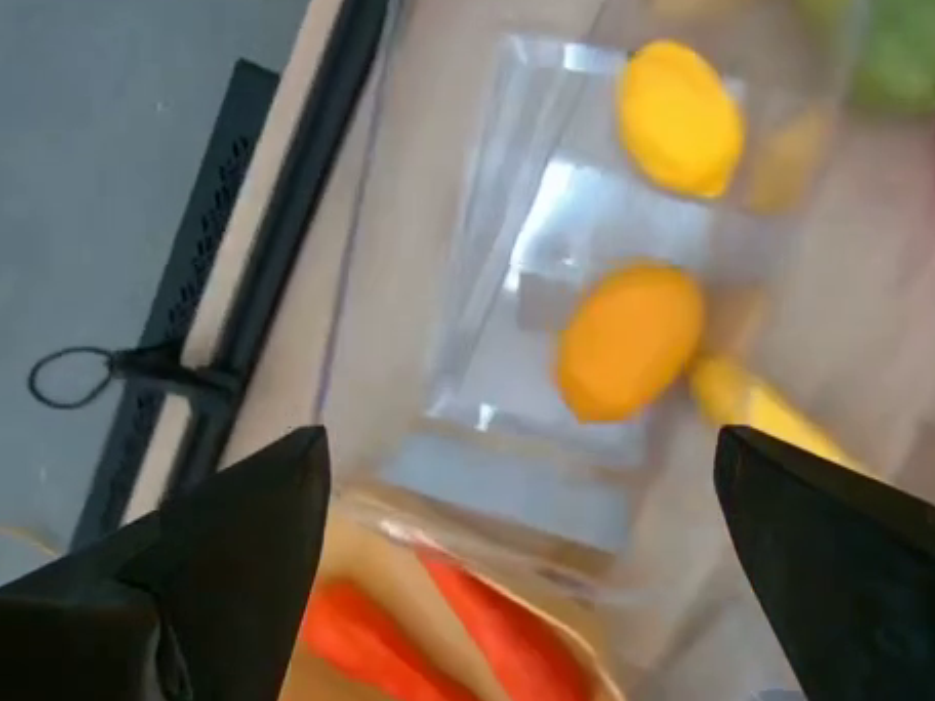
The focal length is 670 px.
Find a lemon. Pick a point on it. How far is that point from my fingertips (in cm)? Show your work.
Where the fingertips would meet: at (522, 462), depth ≈ 11.0 cm
Lemon: at (681, 117), depth ≈ 27.7 cm
Ahead = object depth - fingertip depth = 27.7 - 11.0 = 16.7 cm
Right of the fingertips ≈ 8.2 cm
Down from the fingertips ≈ -11.5 cm
Straight-line distance = √(ahead² + right² + down²) = √(16.7² + 8.2² + (-11.5)²) = 21.9 cm
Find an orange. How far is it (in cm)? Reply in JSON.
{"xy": [630, 339], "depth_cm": 28.4}
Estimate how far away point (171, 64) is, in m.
1.288
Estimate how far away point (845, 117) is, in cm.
30.5
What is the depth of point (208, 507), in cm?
7.6
